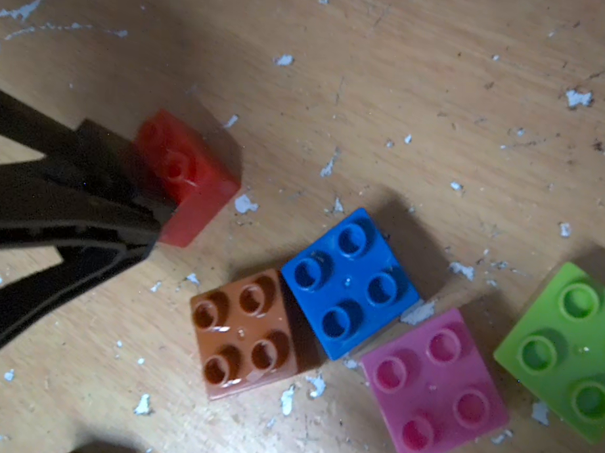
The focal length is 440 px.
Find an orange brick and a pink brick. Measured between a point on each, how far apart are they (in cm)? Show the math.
Orange brick: at (243, 337), depth ≈ 13.5 cm
Pink brick: at (435, 386), depth ≈ 12.1 cm
Gap across the image ≈ 5.7 cm
Depth gap = 13.5 - 12.1 = 1.4 cm
Straight-line distance = √(gap across the image² + depth gap²) = √(5.7² + 1.4²) = 5.9 cm
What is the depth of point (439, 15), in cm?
15.3
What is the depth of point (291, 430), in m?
0.149
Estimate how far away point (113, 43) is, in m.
0.186
